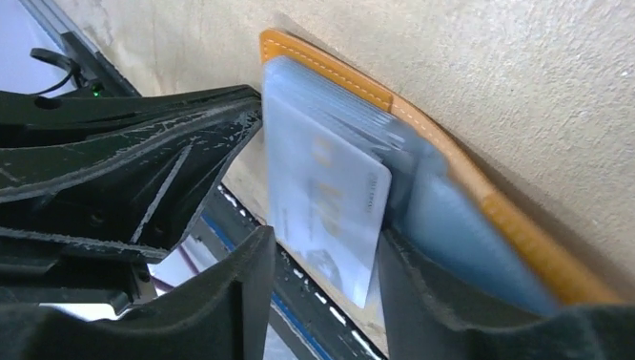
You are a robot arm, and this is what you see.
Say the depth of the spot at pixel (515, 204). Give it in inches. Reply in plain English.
The distance between the lens and the spot at pixel (515, 204) is 4.4 inches.

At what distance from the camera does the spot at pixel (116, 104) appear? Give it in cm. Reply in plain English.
The spot at pixel (116, 104) appears at a camera distance of 16.3 centimetres.

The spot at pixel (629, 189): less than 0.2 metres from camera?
yes

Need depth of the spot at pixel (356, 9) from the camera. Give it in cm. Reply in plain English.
From the viewpoint of this photo, the spot at pixel (356, 9) is 12.3 centimetres away.

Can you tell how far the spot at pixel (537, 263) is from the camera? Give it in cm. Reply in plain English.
The camera sees the spot at pixel (537, 263) at a depth of 9.9 centimetres.

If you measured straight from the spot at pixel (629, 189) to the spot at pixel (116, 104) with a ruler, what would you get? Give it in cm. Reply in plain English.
distance from the spot at pixel (629, 189) to the spot at pixel (116, 104) is roughly 16.7 centimetres

